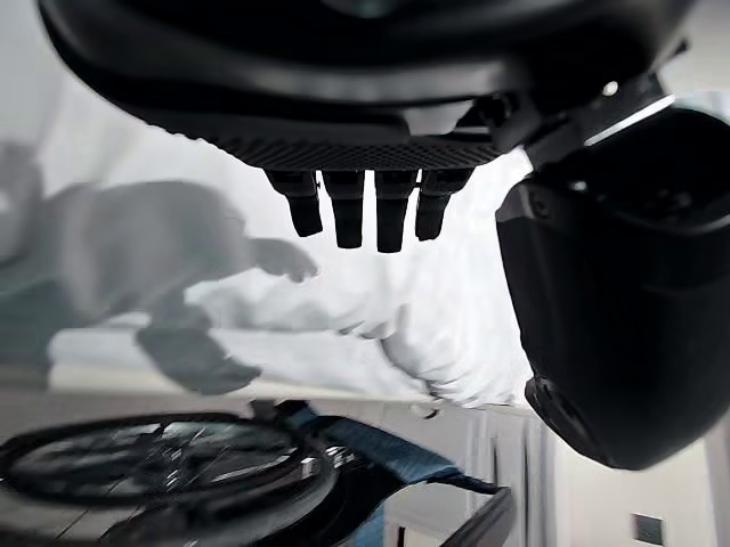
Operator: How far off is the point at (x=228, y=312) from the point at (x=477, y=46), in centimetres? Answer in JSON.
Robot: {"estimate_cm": 24.8}
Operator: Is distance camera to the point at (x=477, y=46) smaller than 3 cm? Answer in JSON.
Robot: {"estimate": false}
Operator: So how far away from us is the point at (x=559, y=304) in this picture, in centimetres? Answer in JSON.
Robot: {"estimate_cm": 6.8}
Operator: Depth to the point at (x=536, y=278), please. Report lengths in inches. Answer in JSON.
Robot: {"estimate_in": 2.8}
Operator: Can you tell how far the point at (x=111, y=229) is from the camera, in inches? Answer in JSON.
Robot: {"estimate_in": 7.2}
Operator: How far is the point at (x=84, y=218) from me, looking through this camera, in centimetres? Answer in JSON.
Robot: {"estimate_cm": 17.5}
